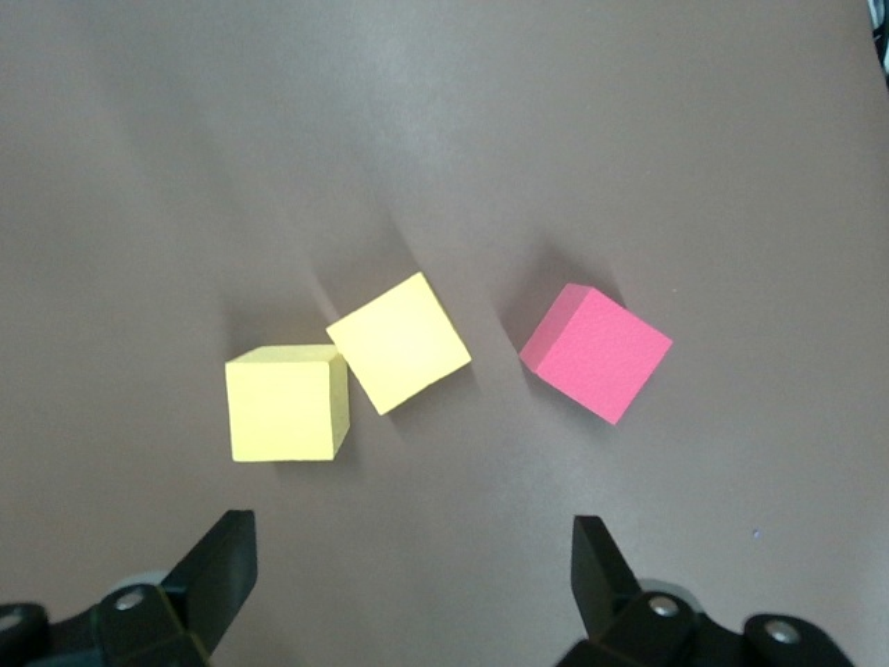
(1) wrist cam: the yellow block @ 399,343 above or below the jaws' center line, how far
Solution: Up 4.6 cm.
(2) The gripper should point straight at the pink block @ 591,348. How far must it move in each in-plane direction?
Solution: Right 9.3 cm; up 4.4 cm.
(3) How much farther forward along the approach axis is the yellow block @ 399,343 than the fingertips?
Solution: 15.3 cm.
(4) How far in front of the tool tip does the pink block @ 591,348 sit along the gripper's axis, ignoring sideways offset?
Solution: 15.6 cm.
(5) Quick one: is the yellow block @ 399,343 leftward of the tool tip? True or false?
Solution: True.
